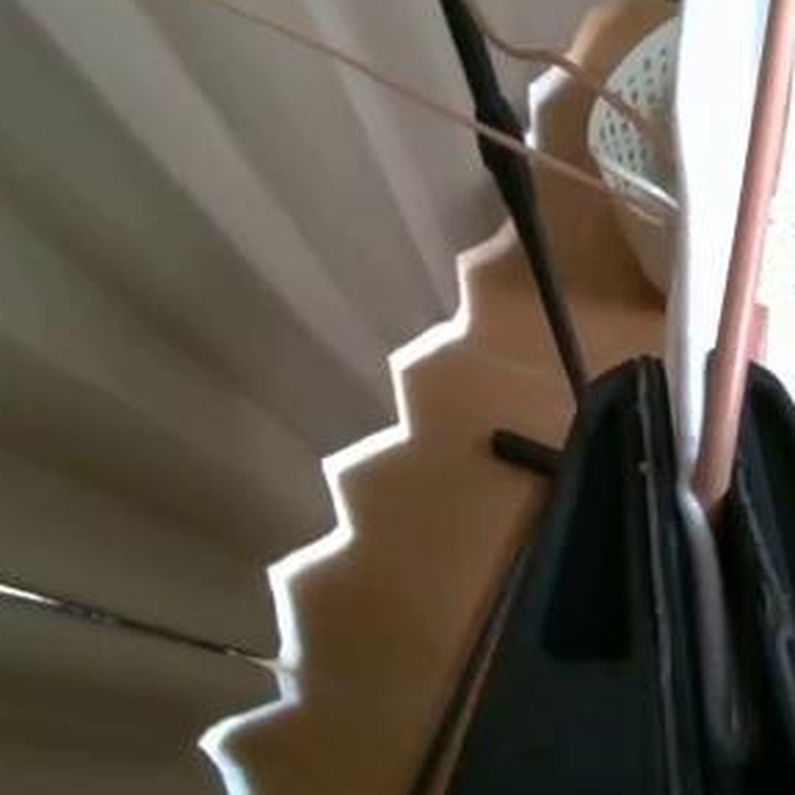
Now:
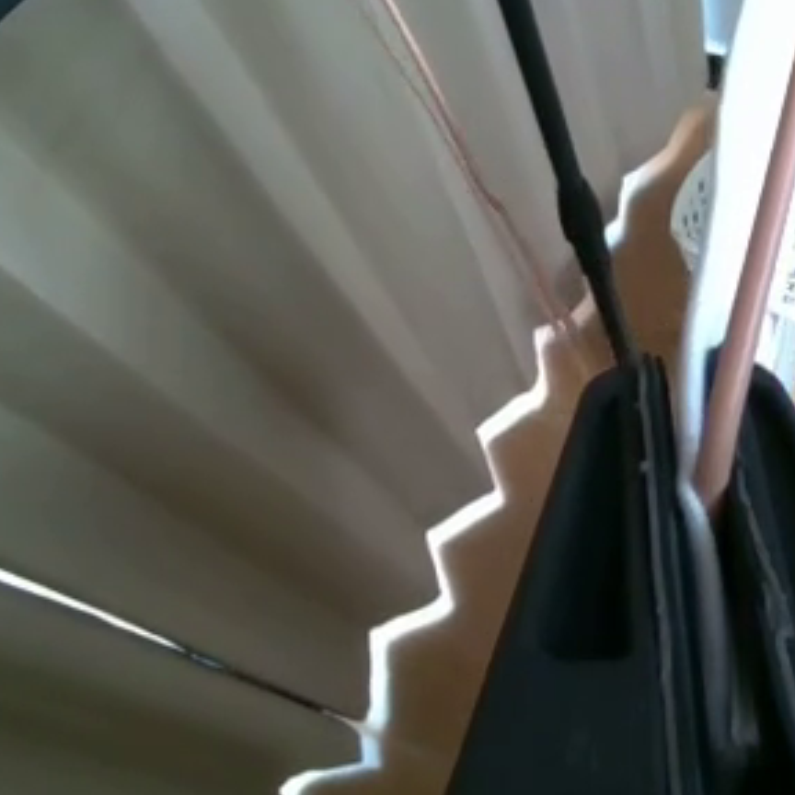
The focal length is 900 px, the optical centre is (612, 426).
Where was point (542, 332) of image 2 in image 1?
[463, 259]
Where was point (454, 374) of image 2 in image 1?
[364, 310]
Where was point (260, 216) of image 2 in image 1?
[129, 131]
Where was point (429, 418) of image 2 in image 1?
[335, 349]
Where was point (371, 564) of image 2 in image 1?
[269, 503]
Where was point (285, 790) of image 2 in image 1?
[205, 741]
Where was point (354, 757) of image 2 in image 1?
[272, 696]
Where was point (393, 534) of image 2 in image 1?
[291, 471]
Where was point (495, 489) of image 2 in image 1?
[400, 422]
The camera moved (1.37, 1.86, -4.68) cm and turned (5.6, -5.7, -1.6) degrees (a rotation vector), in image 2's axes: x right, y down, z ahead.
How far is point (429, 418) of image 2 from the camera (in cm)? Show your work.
In image 1: (335, 349)
Lens distortion: small
With the camera's turn undone = (335, 349) rotated by (-5.6, 5.7, 1.6) degrees = (432, 432)
Shift in y = 432 - 418 = 14 px
Pixels from centre = 432 - 426 = 6 px
Depth = (focal length · move down - pixels from centre · move ahead) / shift = (900 · 1.86 - 6 · (-4.68)) / 14 = (1674 - (-28.08)) / 14 = 1702.08 / 14 = 121.6 cm
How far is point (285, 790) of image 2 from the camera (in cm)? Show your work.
In image 1: (205, 741)
Lens distortion: small
With the camera's turn undone = (205, 741) rotated by (-5.6, 5.7, 1.6) degrees = (286, 818)
Shift in y = 818 - 790 = 28 px
Pixels from centre = 818 - 426 = 392 px
Depth = (focal length · move down - pixels from centre · move ahead) / shift = (900 · 1.86 - 392 · (-4.68)) / 28 = (1674 - (-1834.56)) / 28 = 3508.56 / 28 = 125.3 cm
